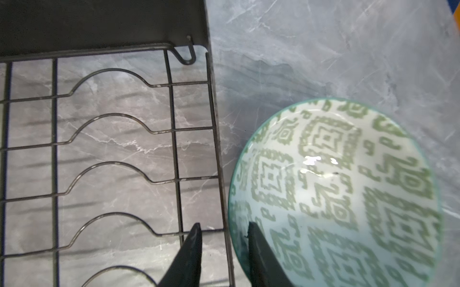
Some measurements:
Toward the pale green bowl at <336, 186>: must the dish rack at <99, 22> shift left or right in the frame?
Right
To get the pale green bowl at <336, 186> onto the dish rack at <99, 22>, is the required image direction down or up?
Up
